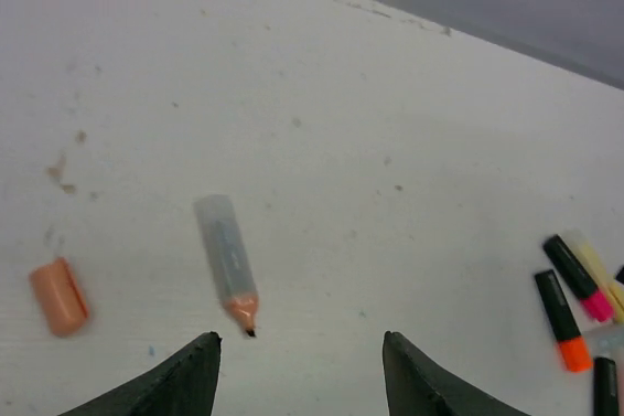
The peach cap or the table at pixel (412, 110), which one's closer? Format: JSON
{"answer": "peach cap"}
If you measured the peach cap with a tape, what would you get along its longest side? Report lengths in centimeters. Roughly is fine. Format: JSON
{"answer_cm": 4}
